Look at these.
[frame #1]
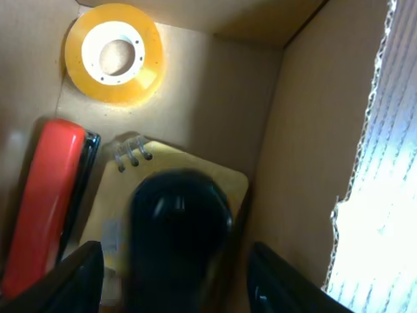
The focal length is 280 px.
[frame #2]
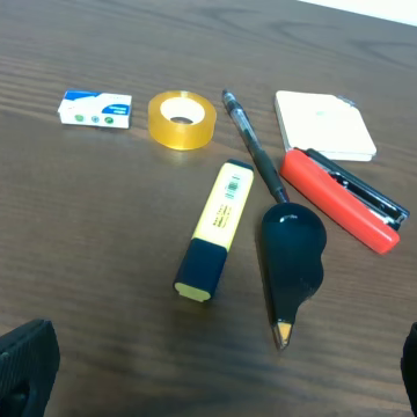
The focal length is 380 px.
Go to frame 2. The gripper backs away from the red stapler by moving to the left.
